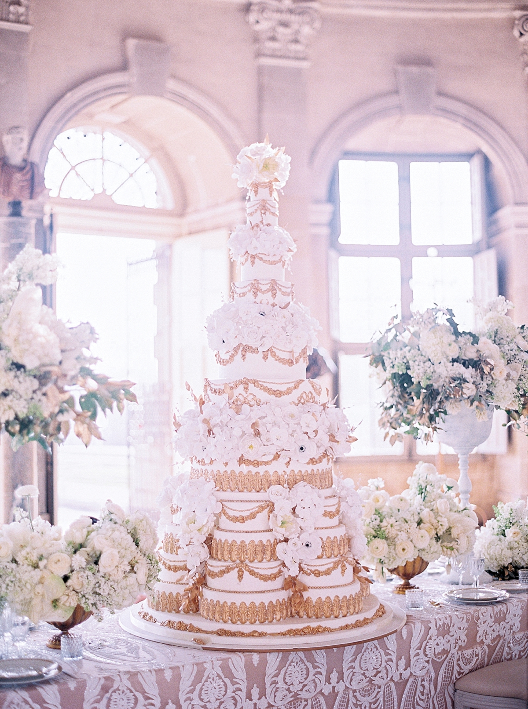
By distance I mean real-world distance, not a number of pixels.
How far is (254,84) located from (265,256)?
479 cm

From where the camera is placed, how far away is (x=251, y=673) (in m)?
3.39

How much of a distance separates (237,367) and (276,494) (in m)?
0.68

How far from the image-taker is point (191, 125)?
8.50m

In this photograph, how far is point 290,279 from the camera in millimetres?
8086

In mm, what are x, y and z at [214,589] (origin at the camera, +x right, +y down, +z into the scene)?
(-224, 1063, 3721)

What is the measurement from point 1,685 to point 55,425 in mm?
962

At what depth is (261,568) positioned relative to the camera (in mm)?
3701

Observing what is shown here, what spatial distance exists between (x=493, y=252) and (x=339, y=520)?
593 cm

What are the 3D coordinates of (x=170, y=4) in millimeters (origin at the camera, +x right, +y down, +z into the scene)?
(-923, -3457, 8133)

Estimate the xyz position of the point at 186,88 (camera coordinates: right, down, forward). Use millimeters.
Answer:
(-759, -2622, 8102)

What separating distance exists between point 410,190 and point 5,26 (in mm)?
4848

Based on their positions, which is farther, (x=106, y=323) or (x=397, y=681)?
(x=106, y=323)

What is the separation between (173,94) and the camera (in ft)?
26.6

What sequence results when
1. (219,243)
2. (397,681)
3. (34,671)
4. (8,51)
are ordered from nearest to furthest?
1. (34,671)
2. (397,681)
3. (8,51)
4. (219,243)

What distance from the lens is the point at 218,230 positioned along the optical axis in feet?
28.4

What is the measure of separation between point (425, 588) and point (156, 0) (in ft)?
20.4

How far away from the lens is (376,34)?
8789mm

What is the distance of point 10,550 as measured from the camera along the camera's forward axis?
10.8ft

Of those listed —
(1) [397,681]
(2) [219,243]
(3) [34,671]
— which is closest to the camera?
(3) [34,671]

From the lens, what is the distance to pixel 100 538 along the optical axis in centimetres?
340

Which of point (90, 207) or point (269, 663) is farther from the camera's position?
point (90, 207)

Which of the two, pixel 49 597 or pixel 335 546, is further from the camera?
pixel 335 546
